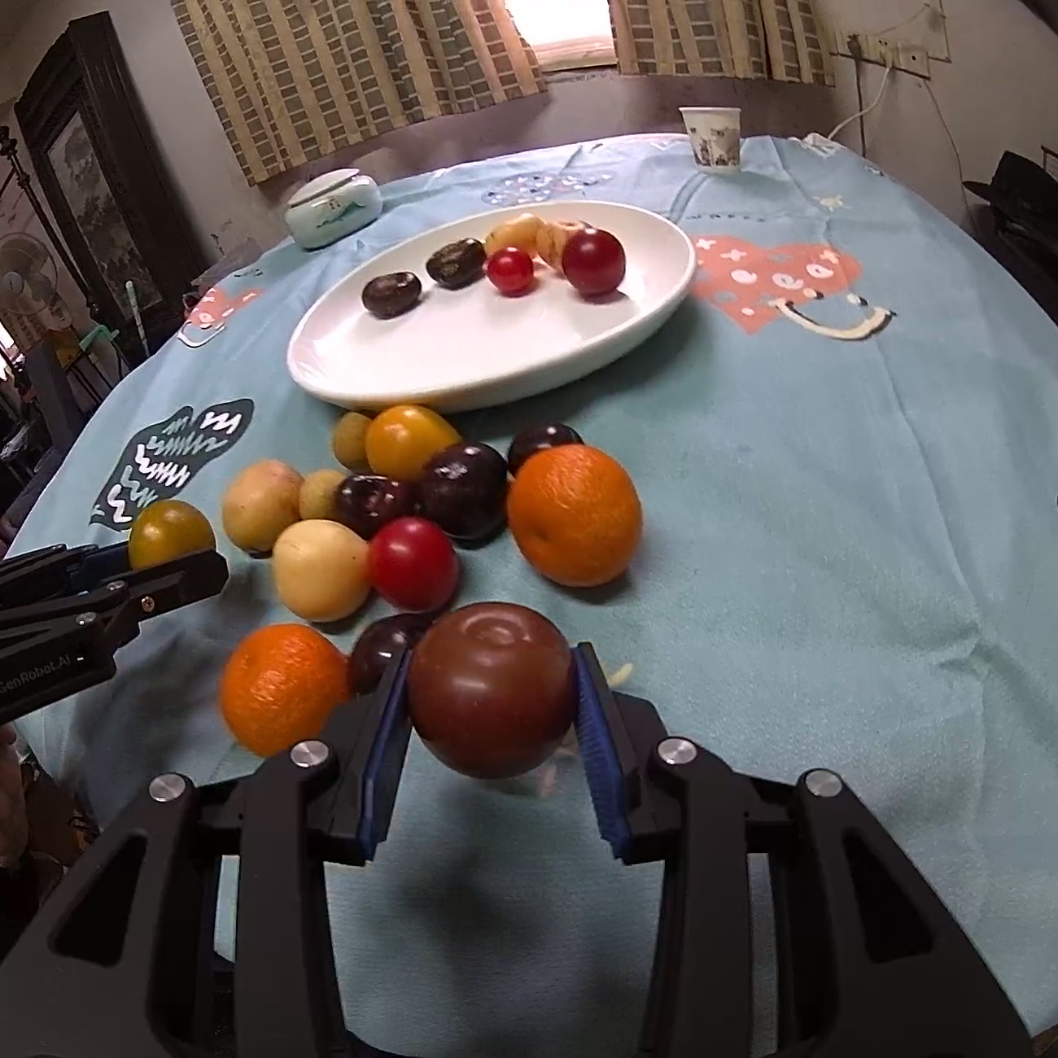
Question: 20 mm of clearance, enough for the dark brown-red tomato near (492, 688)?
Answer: No.

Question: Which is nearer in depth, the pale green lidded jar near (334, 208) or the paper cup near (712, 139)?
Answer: paper cup

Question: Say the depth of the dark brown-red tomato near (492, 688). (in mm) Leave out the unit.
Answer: 93

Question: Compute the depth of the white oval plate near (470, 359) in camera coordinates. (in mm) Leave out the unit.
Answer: 262

